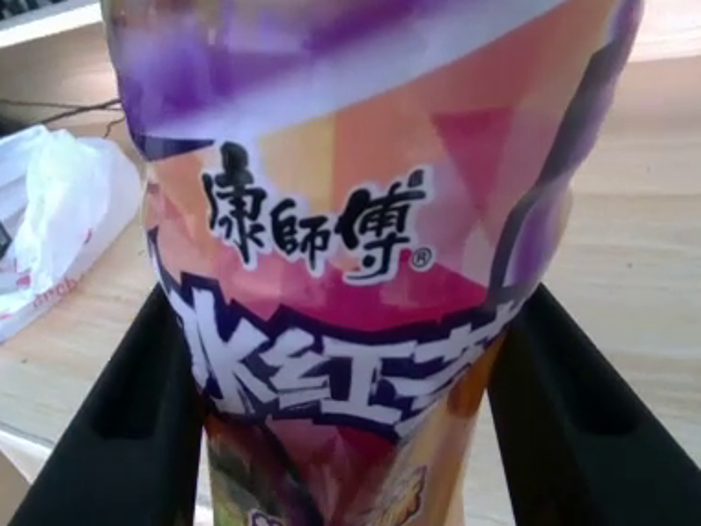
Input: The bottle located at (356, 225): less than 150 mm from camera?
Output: Yes
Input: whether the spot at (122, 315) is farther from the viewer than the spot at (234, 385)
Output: Yes
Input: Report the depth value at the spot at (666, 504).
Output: 72 mm
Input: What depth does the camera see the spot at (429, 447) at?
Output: 94 mm
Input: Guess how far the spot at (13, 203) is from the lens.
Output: 605 mm
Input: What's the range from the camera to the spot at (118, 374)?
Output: 87 mm
